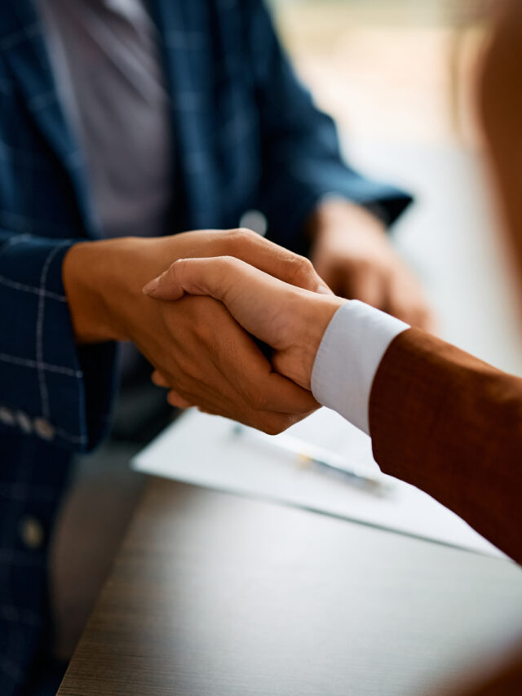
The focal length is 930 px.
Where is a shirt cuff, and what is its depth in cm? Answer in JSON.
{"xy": [352, 360], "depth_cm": 56.1}
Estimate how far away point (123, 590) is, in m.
0.604
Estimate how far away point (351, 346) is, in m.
0.562
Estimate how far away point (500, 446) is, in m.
0.512
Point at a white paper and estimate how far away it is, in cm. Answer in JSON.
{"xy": [299, 484], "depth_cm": 68.5}
